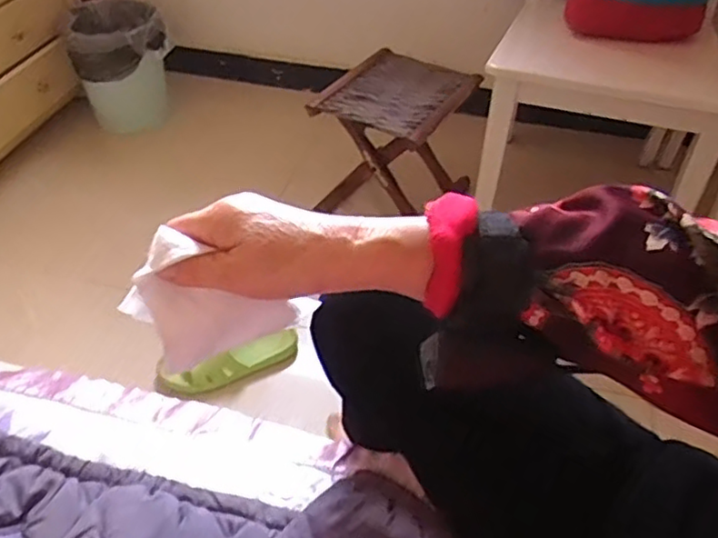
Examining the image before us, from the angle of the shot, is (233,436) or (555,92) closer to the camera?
(233,436)

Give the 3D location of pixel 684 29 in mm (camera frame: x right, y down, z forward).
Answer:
(614, -452, 1163)

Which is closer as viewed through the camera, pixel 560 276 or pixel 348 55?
pixel 560 276

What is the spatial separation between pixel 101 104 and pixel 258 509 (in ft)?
4.222

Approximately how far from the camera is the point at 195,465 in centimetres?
58.7

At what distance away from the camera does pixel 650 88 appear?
100.5cm

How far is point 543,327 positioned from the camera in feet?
1.174

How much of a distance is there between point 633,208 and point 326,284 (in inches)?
6.80

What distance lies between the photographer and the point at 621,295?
33.7 cm

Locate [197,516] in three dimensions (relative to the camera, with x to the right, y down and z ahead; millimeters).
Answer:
(-127, 192, 530)

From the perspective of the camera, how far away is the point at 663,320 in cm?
33.7

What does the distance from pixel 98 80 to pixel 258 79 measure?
1.439 feet

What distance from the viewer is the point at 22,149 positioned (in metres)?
1.508

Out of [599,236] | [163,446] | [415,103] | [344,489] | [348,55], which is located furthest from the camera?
[348,55]

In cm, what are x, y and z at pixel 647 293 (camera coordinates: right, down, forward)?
(14.9, 1.2, 33.4)

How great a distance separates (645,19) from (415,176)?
0.536 meters

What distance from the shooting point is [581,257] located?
1.096 feet

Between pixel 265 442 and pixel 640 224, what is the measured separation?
432mm

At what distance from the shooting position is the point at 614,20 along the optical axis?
1.144 meters

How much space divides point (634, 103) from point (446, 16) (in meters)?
0.710

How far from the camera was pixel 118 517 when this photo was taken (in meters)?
0.503

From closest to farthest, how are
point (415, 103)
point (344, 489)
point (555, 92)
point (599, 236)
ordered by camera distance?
point (599, 236) → point (344, 489) → point (555, 92) → point (415, 103)
